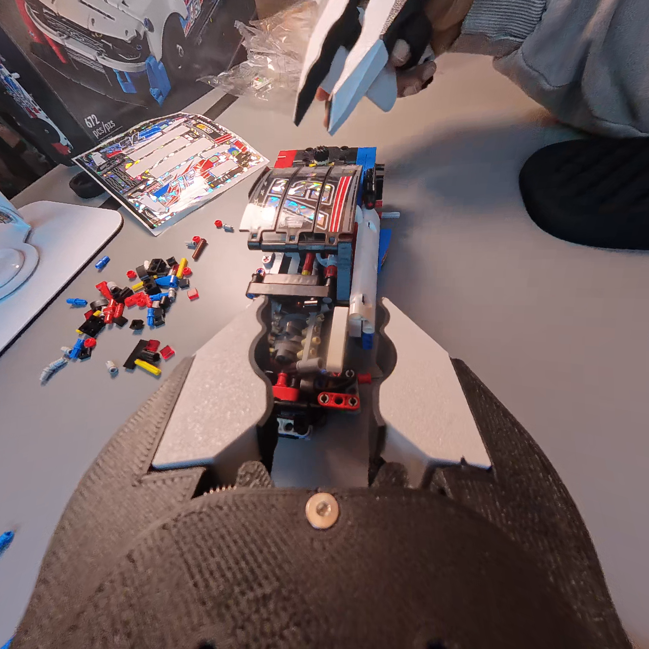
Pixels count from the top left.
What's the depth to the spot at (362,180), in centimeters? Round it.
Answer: around 20 centimeters
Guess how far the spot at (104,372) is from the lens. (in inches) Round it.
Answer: around 8 inches
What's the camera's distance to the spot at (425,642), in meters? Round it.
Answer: around 0.04 meters
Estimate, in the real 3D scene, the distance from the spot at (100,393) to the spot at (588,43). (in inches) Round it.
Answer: around 19 inches
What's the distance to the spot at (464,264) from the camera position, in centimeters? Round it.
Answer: around 22 centimeters
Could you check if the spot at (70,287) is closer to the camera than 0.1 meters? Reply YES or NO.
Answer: NO
